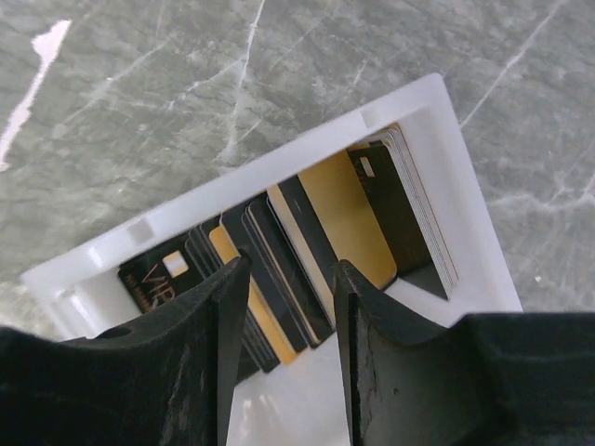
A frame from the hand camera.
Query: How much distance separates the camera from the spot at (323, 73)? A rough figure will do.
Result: Approximately 21 centimeters.
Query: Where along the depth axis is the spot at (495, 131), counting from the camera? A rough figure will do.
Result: Approximately 25 centimeters.
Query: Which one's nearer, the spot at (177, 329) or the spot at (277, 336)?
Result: The spot at (177, 329).
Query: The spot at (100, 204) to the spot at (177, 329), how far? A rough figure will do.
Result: Approximately 13 centimeters.
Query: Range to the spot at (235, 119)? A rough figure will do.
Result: Approximately 20 centimeters.
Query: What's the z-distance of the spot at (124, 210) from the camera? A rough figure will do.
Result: Approximately 18 centimeters.
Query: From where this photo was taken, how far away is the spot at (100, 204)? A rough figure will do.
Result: Approximately 18 centimeters.
